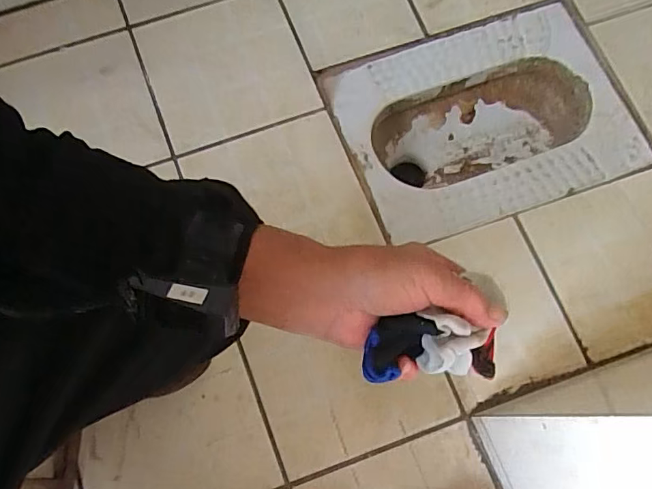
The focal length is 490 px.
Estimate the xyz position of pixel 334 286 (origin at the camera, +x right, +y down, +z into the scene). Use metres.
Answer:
(0.005, 0.029, 0.324)

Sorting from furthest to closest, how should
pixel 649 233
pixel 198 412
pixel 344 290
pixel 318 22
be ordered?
pixel 318 22, pixel 649 233, pixel 198 412, pixel 344 290

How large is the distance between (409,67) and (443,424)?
711 millimetres

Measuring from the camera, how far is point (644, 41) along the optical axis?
1.084m

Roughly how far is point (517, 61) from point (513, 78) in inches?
1.61

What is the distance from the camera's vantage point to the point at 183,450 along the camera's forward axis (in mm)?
742

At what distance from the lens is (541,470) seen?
708 mm

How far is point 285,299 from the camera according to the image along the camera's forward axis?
0.332 metres

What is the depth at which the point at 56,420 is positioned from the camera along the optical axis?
378 mm

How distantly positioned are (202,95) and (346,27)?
31.6 cm

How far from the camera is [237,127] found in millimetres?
970

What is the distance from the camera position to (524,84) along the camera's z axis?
1109 millimetres

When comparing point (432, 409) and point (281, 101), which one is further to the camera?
point (281, 101)

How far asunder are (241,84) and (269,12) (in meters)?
0.182

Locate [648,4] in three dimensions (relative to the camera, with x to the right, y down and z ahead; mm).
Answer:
(661, -487, 1128)

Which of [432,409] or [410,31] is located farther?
[410,31]

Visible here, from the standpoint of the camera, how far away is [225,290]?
1.001ft

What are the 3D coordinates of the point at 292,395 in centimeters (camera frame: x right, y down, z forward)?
(-5.7, 25.3, 78.7)

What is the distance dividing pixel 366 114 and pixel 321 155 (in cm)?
14.4

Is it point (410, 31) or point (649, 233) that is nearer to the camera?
point (649, 233)

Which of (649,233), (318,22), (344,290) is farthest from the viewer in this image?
(318,22)

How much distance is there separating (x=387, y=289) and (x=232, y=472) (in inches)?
22.01

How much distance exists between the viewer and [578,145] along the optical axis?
39.09 inches
